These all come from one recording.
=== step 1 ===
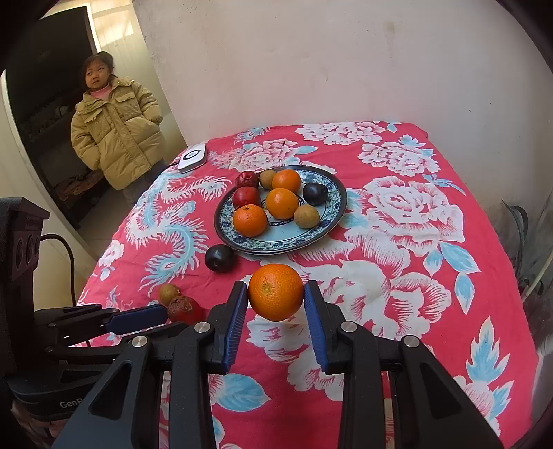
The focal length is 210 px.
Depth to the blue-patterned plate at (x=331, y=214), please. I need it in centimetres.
Approx. 20.7 cm.

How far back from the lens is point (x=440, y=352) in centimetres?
Approx. 10.1 cm.

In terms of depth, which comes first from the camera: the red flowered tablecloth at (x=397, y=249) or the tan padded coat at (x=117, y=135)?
The red flowered tablecloth.

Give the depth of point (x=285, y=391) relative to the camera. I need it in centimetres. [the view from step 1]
Approx. 11.5 cm.

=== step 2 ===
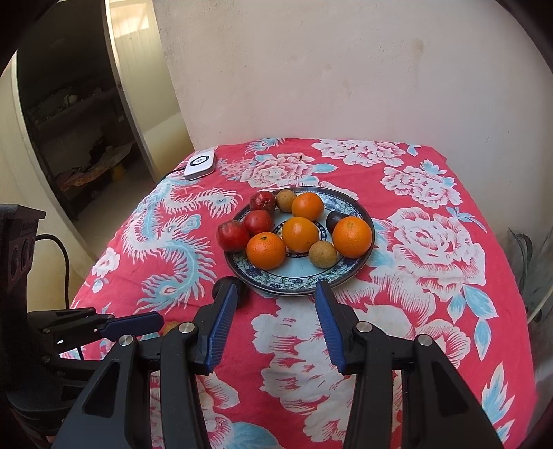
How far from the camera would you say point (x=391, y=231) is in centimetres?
Approx. 20.1 cm.

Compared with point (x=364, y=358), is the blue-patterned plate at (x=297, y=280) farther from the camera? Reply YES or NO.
YES.

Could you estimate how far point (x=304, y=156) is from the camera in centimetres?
Approx. 35.4 cm.

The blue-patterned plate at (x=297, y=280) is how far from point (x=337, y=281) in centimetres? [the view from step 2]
Approx. 3.5 cm.

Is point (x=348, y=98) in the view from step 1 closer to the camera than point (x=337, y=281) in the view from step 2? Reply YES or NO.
NO.

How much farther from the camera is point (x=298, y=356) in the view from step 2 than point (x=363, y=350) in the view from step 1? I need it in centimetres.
7.1 cm.

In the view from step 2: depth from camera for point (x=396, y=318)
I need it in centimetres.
Approx. 13.7 cm.

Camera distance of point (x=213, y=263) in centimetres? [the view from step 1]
Approx. 18.7 cm.

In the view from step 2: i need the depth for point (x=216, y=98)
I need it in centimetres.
Approx. 37.3 cm.

